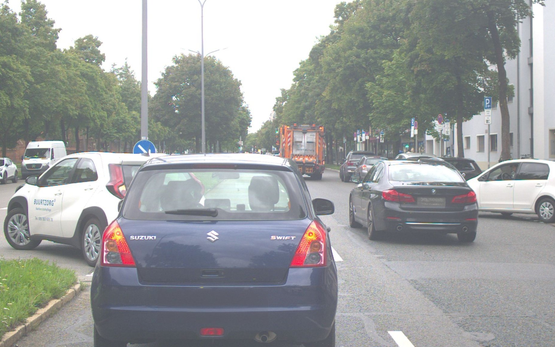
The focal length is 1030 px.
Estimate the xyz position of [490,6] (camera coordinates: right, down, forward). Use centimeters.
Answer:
(736, -572, 3561)

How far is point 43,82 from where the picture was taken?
234 ft

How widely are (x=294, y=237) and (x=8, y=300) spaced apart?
118 inches

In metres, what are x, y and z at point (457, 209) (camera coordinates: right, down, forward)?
(2.90, 0.57, 16.68)

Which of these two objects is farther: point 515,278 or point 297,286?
point 515,278

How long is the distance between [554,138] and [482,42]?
22.5m

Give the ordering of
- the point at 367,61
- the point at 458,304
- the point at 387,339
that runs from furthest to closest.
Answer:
1. the point at 367,61
2. the point at 458,304
3. the point at 387,339

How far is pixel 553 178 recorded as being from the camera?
24076mm

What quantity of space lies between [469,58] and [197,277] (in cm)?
3581

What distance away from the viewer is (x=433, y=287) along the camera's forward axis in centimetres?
1201

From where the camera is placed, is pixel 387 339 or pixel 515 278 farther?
pixel 515 278

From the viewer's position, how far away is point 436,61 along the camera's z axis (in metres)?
39.9

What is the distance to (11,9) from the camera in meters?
60.1

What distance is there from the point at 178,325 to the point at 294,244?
0.92 meters

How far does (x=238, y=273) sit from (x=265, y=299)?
243 millimetres

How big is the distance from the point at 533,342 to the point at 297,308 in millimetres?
2767

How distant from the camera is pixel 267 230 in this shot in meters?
6.68

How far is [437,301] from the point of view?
35.2 feet

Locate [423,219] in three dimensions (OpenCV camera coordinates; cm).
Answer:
(236, 74, 1667)

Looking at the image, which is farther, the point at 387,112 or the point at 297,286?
the point at 387,112

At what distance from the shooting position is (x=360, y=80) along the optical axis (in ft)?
205

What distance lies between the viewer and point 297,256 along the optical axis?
6.78m

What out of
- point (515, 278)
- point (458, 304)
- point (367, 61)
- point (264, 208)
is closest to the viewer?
point (264, 208)
